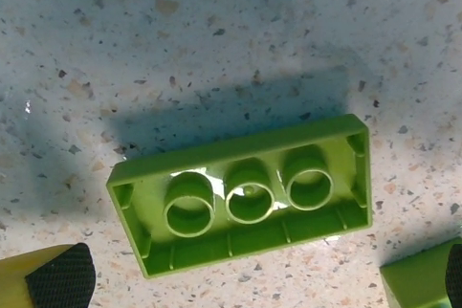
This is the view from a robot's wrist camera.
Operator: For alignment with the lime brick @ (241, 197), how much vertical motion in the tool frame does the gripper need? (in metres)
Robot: up 0.010
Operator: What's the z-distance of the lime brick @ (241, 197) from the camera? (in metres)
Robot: 0.102
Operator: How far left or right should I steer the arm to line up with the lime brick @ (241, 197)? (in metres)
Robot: left 0.008
